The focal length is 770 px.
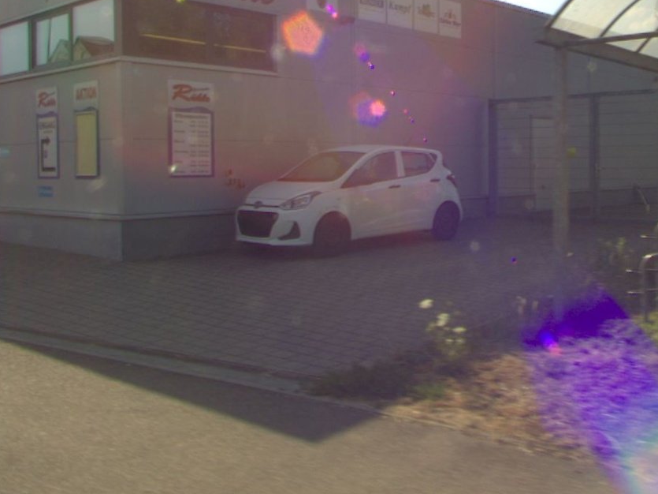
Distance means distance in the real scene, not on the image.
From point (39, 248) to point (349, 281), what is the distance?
5.80 metres

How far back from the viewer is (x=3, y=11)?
13.9 meters

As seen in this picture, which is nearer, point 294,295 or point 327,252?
point 294,295

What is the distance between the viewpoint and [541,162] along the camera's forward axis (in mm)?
17762

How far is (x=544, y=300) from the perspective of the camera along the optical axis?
7347 millimetres

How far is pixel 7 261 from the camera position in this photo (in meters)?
11.5

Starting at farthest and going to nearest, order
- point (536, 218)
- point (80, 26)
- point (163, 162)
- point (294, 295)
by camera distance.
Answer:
point (536, 218)
point (80, 26)
point (163, 162)
point (294, 295)

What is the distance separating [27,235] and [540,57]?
11.3 m

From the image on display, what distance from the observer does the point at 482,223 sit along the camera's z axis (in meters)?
14.8

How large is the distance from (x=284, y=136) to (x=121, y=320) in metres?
5.58

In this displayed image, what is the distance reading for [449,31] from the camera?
15.3m

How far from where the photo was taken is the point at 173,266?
10475 mm

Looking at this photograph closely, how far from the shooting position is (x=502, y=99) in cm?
1657

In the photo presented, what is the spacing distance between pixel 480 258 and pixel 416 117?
16.9 feet

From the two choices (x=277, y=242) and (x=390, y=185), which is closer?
(x=277, y=242)

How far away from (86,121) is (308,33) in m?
3.72

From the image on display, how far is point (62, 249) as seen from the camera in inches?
485

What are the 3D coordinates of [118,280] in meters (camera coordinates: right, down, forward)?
(-2.43, 0.36, 9.73)

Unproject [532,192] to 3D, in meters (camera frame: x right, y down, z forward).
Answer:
(4.75, -1.21, 17.60)

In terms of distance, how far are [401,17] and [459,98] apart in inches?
86.6

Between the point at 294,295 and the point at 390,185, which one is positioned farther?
the point at 390,185

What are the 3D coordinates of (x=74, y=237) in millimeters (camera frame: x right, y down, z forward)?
(-3658, -163, 12096)

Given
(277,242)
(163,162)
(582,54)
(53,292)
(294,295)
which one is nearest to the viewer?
(582,54)
